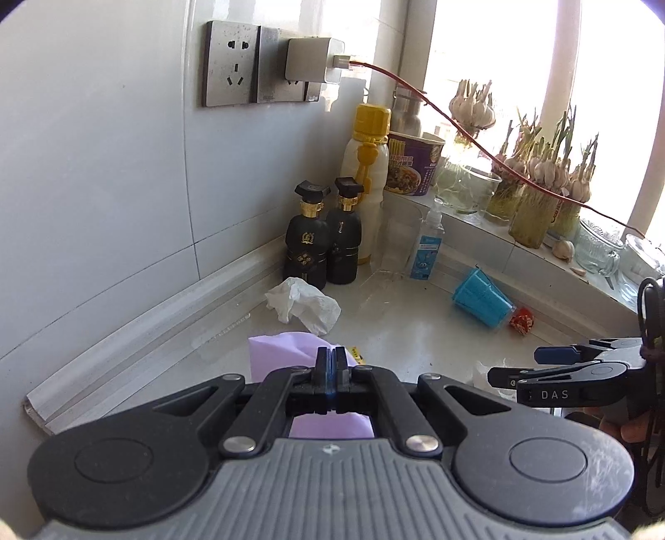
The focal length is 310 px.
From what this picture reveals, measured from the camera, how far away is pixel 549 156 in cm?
33.7

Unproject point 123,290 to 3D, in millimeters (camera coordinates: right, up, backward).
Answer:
(-203, -10, -251)

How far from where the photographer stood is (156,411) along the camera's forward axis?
0.224 ft

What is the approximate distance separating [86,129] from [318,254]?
312 mm

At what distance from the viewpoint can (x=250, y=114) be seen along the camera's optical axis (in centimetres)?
29.0

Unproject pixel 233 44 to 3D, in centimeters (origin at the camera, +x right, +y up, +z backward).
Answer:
(-9.2, 22.4, -21.6)

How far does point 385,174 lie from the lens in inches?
16.76

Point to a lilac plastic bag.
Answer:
[282, 353]

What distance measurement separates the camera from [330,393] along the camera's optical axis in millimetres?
94

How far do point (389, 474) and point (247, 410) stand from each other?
1.56 inches

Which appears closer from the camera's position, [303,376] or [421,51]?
[303,376]

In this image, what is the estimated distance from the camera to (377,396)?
0.082 m

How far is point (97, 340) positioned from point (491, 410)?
325 mm

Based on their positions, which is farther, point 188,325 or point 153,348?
point 188,325

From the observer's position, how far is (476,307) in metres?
0.409

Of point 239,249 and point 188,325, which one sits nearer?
point 188,325

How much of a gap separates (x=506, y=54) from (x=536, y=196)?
305 mm

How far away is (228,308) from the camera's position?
374mm
